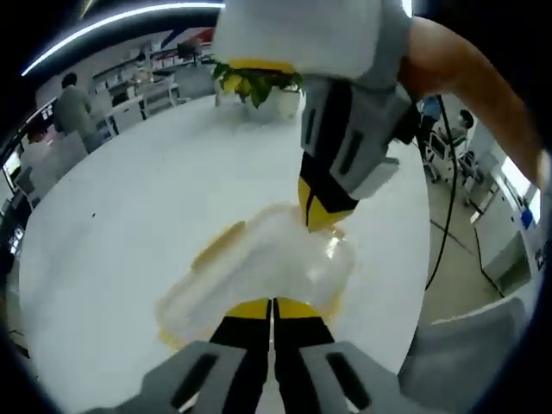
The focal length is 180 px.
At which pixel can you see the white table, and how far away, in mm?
(129,207), 278 mm

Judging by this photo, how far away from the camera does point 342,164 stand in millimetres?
90

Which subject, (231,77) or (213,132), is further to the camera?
(213,132)

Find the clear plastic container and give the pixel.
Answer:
(276, 263)

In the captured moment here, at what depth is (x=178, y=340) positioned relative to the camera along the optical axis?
149 millimetres

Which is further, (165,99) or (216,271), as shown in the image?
(165,99)

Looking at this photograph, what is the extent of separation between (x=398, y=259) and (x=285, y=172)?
0.862ft

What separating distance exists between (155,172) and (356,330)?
479 millimetres

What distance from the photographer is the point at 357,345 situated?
0.503 feet

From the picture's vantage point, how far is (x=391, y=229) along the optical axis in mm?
269

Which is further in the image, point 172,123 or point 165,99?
point 165,99

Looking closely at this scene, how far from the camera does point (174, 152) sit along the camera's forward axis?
413mm

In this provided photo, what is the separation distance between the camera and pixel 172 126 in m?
0.558

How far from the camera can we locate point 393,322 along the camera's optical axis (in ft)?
0.545

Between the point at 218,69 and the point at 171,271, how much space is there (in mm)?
571

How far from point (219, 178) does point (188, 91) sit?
2.012m

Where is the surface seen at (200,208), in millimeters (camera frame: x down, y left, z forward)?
(-10, 118, 284)

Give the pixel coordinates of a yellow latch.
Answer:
(217, 246)

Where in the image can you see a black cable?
(446, 234)

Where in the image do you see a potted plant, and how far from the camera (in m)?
(255, 82), 0.406 m

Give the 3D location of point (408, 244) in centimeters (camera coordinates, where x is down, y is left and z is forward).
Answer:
(5.2, -23.5, 24.8)

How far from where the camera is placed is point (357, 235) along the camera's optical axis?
0.852 ft

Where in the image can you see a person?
(72,104)
